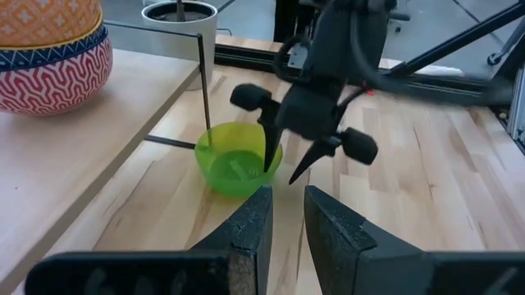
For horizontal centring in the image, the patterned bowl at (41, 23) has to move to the right.
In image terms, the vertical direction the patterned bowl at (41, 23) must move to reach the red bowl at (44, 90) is down.
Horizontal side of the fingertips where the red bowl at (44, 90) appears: left
